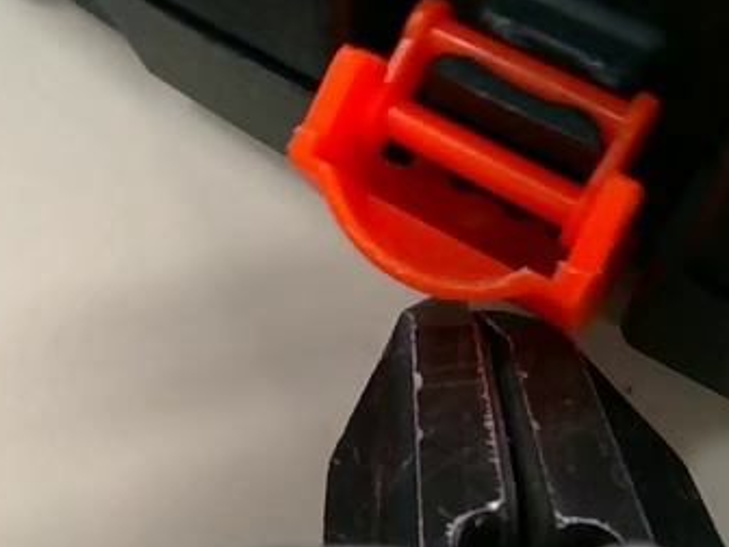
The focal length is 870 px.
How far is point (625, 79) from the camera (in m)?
0.072
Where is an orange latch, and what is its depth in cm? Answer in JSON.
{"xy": [454, 211], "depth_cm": 7.9}
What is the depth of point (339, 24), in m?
0.081
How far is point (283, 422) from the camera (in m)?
0.102
